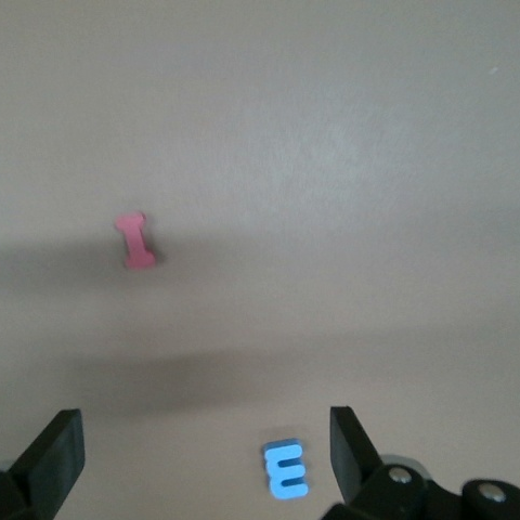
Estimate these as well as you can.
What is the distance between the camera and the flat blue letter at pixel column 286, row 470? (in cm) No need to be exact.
Measured from the camera, the flat blue letter at pixel column 286, row 470 is 27 cm away.
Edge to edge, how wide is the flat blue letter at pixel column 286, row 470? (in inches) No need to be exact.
The flat blue letter at pixel column 286, row 470 measures 1 in across.
